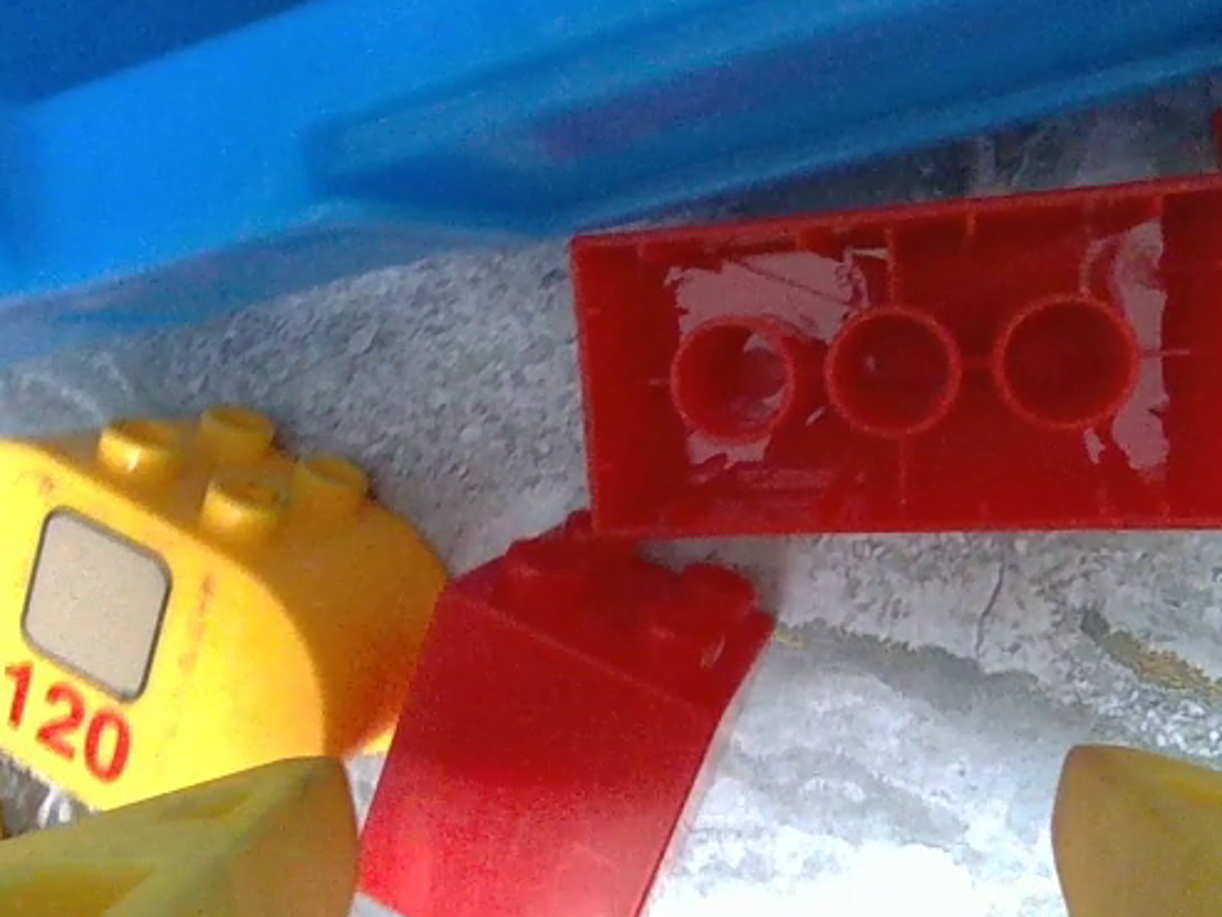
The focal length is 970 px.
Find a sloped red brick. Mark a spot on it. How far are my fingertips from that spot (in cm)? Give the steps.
Where the fingertips would meet: pixel (708, 801), depth ≈ 9.3 cm
Sloped red brick: pixel (549, 759), depth ≈ 9.8 cm
Forward = object depth - fingertip depth = 9.8 - 9.3 = 0.5 cm
Right of the fingertips ≈ -1.6 cm
Down from the fingertips ≈ -0.2 cm
Distance = sqrt(forward^2 + right^2 + down^2) = sqrt(0.5^2 + (-1.6)^2 + (-0.2)^2) = 1.7 cm
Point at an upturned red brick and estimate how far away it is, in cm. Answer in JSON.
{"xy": [918, 387], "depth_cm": 9.8}
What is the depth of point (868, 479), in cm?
10.0
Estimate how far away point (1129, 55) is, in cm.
8.2
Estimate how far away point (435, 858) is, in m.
0.10
